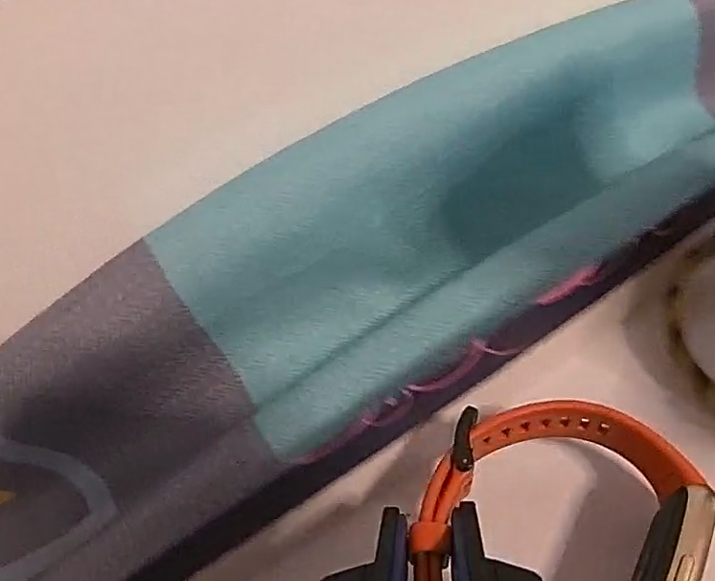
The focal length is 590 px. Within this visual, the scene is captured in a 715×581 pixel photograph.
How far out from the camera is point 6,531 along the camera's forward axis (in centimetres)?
18.1

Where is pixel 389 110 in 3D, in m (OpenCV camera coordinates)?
(0.010, -0.062, 0.195)

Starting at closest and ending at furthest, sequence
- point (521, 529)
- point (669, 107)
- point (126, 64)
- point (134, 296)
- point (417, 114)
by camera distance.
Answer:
point (521, 529)
point (126, 64)
point (134, 296)
point (417, 114)
point (669, 107)

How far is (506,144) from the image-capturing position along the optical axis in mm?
208

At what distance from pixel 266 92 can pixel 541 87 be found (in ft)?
0.330

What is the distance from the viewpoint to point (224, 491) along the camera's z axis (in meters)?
0.135

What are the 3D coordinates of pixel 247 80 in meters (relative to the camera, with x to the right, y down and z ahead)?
(-0.035, -0.066, 0.175)

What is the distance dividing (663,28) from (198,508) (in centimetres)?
25.8

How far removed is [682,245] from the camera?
154 mm

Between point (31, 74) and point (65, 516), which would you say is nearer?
point (31, 74)

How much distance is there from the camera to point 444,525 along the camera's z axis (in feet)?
0.376

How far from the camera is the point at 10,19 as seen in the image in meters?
0.129

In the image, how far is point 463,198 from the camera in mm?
210

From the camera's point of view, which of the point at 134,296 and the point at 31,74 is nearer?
the point at 31,74

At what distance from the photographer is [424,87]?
19.8 centimetres

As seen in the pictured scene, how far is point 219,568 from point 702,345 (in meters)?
0.144

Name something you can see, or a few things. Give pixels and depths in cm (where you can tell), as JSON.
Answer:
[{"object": "bangle", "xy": [714, 401]}, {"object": "gold case", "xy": [690, 556], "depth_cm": 9.2}]

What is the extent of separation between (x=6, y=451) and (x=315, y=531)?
0.115m
